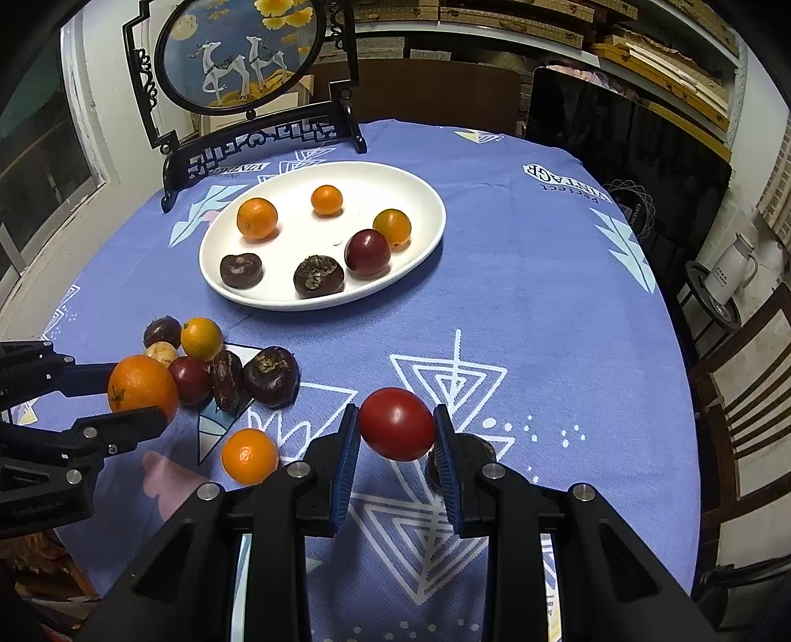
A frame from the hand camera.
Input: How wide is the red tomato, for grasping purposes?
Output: ~31 millimetres
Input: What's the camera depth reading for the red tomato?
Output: ~107 millimetres
